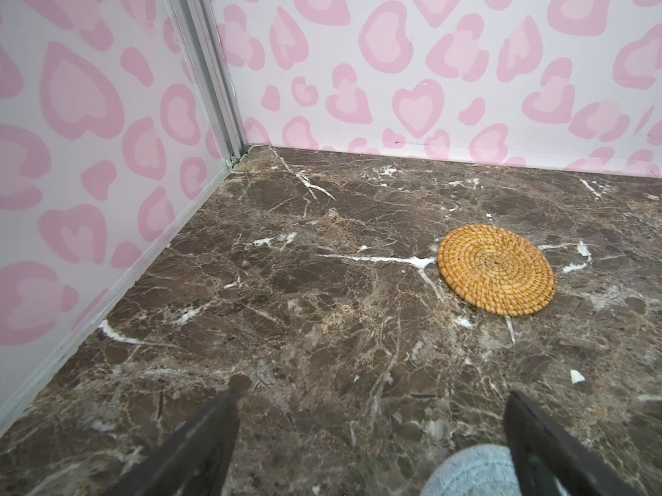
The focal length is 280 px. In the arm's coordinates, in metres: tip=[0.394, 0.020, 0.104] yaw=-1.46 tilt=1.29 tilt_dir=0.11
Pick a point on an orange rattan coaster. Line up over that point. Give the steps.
Orange rattan coaster: at (496, 269)
Spot straight below the gripper: (362, 473)
Error right in the image ≈ 0.123 m
Error up in the image ≈ 0.142 m
Image right, in the arm's axes = (cos(yaw), sin(yaw)) = (cos(-1.46), sin(-1.46)) = (0.111, -0.994)
Image up, in the arm's axes = (-sin(yaw), cos(yaw)) = (0.994, 0.111)
Move = error right * image right + error up * image up = 0.123 * (0.111, -0.994) + 0.142 * (0.994, 0.111) = (0.155, -0.106) m
Target = tip + move = (0.394, 0.020) + (0.155, -0.106) = (0.549, -0.086) m
Length of the move = sqrt(0.155^2 + (-0.106)^2) = 0.188 m
Already lined up (within 0.02 m)? 0.188 >= 0.02, so no
